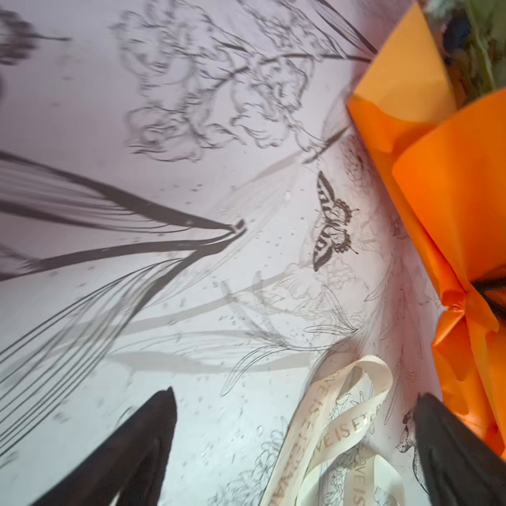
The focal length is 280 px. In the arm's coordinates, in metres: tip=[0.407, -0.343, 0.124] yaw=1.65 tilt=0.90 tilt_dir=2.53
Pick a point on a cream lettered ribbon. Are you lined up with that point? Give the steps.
Cream lettered ribbon: pixel (324, 421)
Where the gripper would land if lowered straight down: (178, 361)
Offset right in the image ≈ 0.116 m
Offset up in the image ≈ -0.055 m
Image right, in the arm's axes = (cos(yaw), sin(yaw)) = (cos(1.65), sin(1.65)) = (-0.079, 0.997)
Image up, in the arm's axes = (-sin(yaw), cos(yaw)) = (-0.997, -0.079)
Move = offset right × image right + offset up × image up = 0.116 × (-0.079, 0.997) + (-0.055) × (-0.997, -0.079) = (0.046, 0.120) m
New position = tip + move = (0.407, -0.343) + (0.046, 0.120) = (0.453, -0.223) m
Distance to move = √(0.046² + 0.120²) = 0.129 m
Lined up (within 0.02 m)? 0.129 ≥ 0.02, so no
